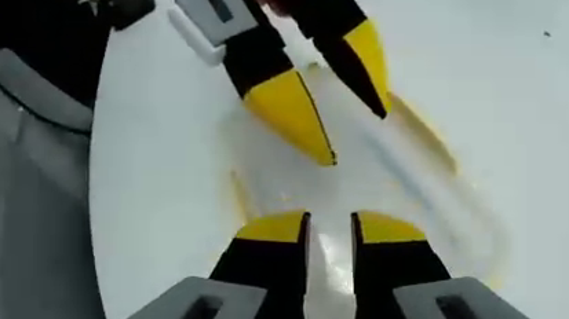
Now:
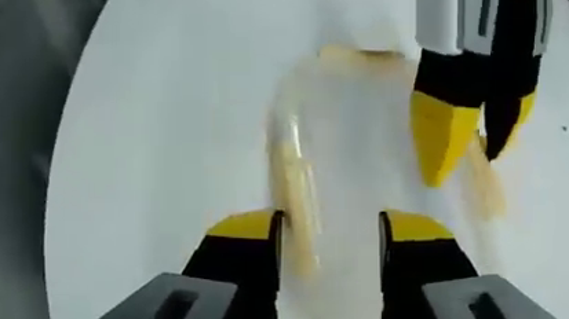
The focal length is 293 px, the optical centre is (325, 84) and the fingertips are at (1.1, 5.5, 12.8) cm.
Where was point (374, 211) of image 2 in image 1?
[346, 211]
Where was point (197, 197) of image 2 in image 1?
[192, 246]
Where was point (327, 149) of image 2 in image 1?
[277, 172]
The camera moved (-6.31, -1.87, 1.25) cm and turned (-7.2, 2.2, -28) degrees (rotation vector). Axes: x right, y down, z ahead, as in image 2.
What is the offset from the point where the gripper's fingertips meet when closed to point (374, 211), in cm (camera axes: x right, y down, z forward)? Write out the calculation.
Match in image 1: (346, 211)
Lens distortion: too large to triangulate
Depth ≈ 19.8 cm
Right of the camera ≈ 3.6 cm
Down from the camera ≈ 9.3 cm
From the fingertips = (right, down, depth) - fingertips = (3.6, 9.3, 19.8) - (1.1, 5.5, 12.8) = (2.5, 3.8, 7.0) cm
Between the fingers? no
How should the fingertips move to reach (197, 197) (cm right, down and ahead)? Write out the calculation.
Match in image 1: (192, 246)
Lens distortion: too large to triangulate
Depth ≈ 17.2 cm
Right of the camera ≈ -8.5 cm
Down from the camera ≈ 7.5 cm
From the fingertips = (right, down, depth) - fingertips = (-8.5, 7.5, 17.2) - (1.1, 5.5, 12.8) = (-9.6, 2.0, 4.4) cm
Between the fingers? no
